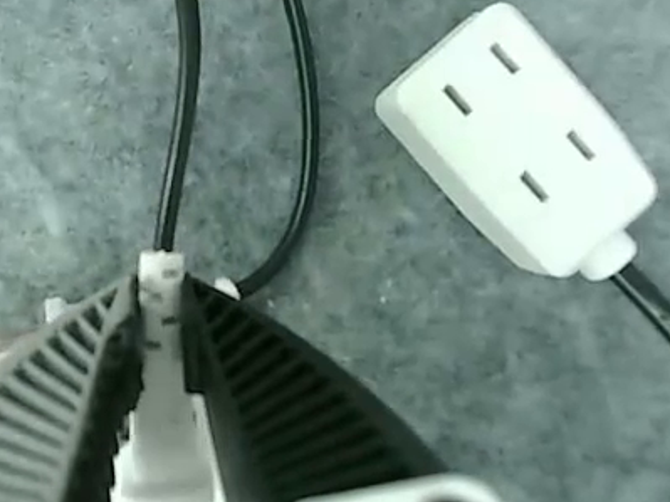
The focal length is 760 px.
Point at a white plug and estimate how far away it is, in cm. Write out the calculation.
Pixel: (491, 111)
Edge pixels: (434, 48), (623, 264)
Size in the image = sqrt((623 - 434)^2 + (264 - 48)^2) = 287 px
Actual size: about 5.8 cm
Distance = focal length * actual size / size in the image = 760 * 5.8 / 287 = 15.4 cm
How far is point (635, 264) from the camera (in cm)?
16.2
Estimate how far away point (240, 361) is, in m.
0.11
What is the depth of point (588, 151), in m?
0.14
